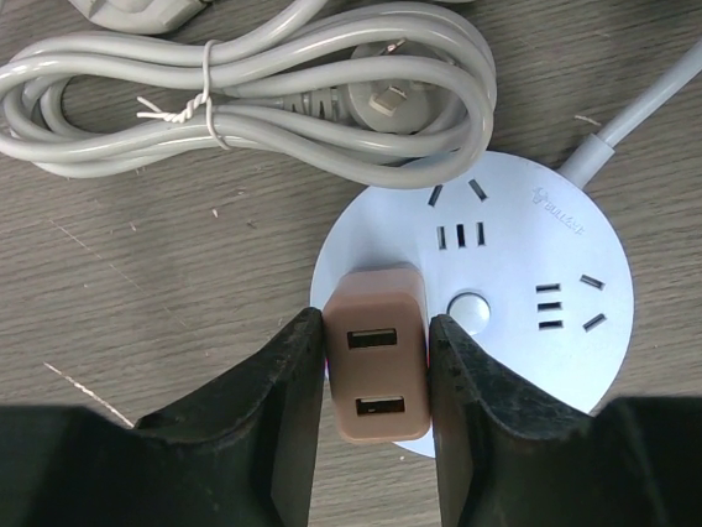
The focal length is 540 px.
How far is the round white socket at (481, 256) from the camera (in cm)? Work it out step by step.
Real size ≈ 9.9 cm
Edge pixels: (350, 205), (632, 315)
Size in pixels = √((632 − 350)² + (315 − 205)²) = 303 px
Distance = focal length × real size ÷ size in pixels = 540 × 9.9 ÷ 303 = 17.6 cm
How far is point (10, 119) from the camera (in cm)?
18.1
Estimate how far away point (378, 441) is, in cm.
13.9
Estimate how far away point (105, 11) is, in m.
0.18
